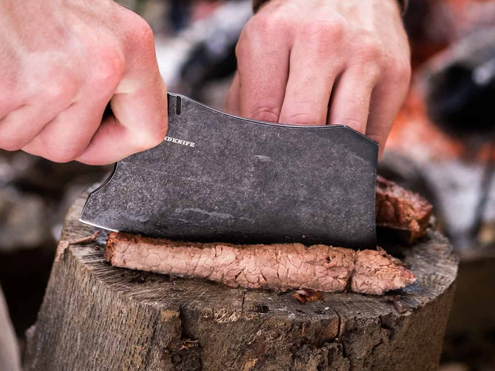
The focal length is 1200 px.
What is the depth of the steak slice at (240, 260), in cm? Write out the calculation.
Endpoints: (105, 256), (413, 275)
Physical span ~ 14.7 cm
Apparent span = sqrt((413 - 105)**2 + (275 - 256)**2) = 309 px
Distance = focal length * physical span / apparent span = 1200 * 14.7 / 309 = 57.1 cm
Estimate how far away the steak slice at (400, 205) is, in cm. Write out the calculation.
Endpoints: (375, 198), (429, 226)
Physical span ~ 3.1 cm
Apparent span = sqrt((429 - 375)**2 + (226 - 198)**2) = 61 px
Distance = focal length * physical span / apparent span = 1200 * 3.1 / 61 = 61.0 cm
